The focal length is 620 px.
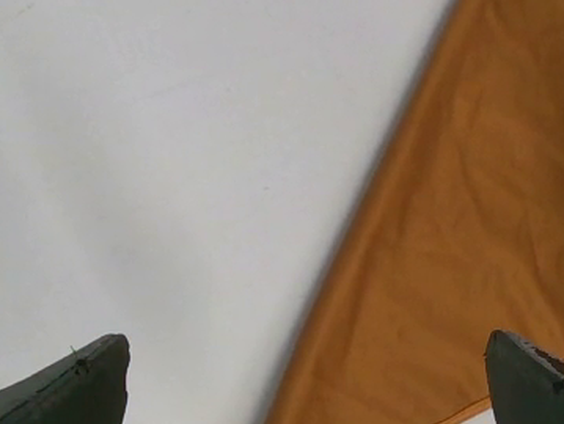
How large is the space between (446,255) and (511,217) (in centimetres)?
6.3

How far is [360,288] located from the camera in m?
0.37

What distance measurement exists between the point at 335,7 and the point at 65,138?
18.7 centimetres

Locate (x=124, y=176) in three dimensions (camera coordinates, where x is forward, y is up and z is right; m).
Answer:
(0.335, 0.018, -0.083)

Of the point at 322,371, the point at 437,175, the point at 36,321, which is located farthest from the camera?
the point at 437,175

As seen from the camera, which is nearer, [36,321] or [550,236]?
[36,321]

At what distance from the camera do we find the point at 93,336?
31.8 cm

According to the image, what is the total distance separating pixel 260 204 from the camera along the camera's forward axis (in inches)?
14.26

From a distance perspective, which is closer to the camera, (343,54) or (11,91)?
(11,91)

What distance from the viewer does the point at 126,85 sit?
0.34 meters

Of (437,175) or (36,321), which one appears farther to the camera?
(437,175)

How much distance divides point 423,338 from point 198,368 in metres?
0.15

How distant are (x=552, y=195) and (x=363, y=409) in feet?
0.71

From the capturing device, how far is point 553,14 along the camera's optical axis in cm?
46.4

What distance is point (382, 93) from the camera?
404 millimetres

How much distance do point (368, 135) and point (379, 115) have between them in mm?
17

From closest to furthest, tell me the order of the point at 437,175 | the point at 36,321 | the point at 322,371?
1. the point at 36,321
2. the point at 322,371
3. the point at 437,175

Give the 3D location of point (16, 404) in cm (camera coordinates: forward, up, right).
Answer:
(9.8, -3.1, -4.3)

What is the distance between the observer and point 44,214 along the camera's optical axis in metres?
0.32

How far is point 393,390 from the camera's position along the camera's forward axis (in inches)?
14.70

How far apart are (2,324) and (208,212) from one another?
0.12m

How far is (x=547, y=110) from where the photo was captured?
0.45 metres

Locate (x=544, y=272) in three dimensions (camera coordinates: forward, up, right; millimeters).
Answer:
(433, -44, 190)
